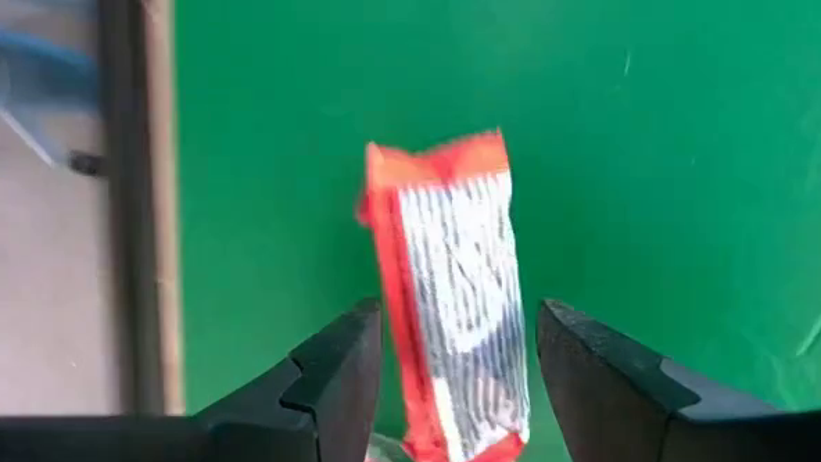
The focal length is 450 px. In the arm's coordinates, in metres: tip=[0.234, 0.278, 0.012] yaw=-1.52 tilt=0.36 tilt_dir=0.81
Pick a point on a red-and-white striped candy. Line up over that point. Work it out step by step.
Red-and-white striped candy: pixel (451, 326)
Where the gripper would land: (471, 324)
Error right in the image ≈ -0.004 m
Error up in the image ≈ 0.001 m
Image right, in the arm's axes = (cos(yaw), sin(yaw)) = (cos(-1.52), sin(-1.52)) = (0.051, -0.999)
Image up, in the arm's axes = (-sin(yaw), cos(yaw)) = (0.999, 0.051)
Move = error right × image right + error up × image up = -0.004 × (0.051, -0.999) + 0.001 × (0.999, 0.051) = (0.001, 0.004) m
New position = tip + move = (0.234, 0.278) + (0.001, 0.004) = (0.235, 0.282) m
Length of the move = √(0.001² + 0.004²) = 0.004 m
Already lined up (within 0.02 m)? 0.004 < 0.02, so yes
